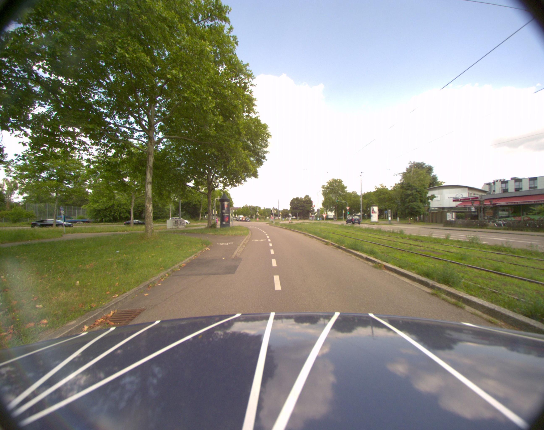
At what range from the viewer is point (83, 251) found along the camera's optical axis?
329 inches

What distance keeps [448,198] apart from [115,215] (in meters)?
87.9

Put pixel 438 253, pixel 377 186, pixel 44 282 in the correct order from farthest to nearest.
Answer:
pixel 377 186, pixel 438 253, pixel 44 282

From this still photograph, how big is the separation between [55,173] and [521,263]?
4579 centimetres

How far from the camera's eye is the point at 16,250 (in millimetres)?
9290

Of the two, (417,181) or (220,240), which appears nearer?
(220,240)

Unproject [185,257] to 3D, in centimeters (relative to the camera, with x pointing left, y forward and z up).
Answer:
(336, 735, -153)

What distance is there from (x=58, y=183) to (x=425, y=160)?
270 feet

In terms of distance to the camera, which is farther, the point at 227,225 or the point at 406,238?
the point at 227,225

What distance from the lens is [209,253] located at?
8.70 metres

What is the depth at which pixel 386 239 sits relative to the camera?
1311cm

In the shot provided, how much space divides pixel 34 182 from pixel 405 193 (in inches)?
2402

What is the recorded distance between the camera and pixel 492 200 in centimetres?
2398

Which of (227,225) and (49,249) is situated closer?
(49,249)

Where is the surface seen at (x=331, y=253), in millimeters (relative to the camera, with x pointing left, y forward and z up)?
(-2520, 8196, -1540)

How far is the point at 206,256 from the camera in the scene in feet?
26.8

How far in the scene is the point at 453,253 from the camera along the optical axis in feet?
26.5

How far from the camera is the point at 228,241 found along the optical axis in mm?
12411

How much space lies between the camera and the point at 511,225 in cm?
1921

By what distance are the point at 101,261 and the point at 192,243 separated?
4335mm

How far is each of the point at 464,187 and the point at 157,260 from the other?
6787 cm

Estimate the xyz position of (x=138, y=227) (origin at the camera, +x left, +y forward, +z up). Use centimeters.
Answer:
(1946, 2762, -156)

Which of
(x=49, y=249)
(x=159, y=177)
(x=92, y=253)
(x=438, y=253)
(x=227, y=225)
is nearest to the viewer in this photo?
(x=92, y=253)
